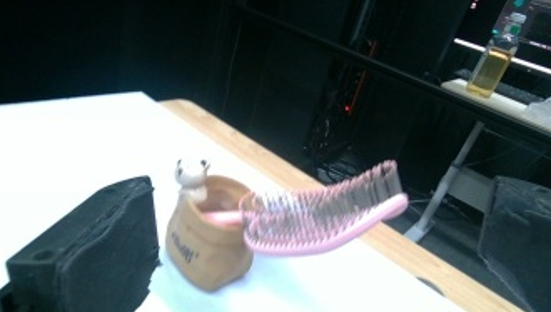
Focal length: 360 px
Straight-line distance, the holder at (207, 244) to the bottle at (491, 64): 111.4 cm.
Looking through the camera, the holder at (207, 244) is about 29.1 cm away.
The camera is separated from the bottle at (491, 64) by 107.7 cm.
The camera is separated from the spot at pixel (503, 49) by 105.7 cm.
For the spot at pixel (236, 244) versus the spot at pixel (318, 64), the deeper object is the spot at pixel (318, 64).
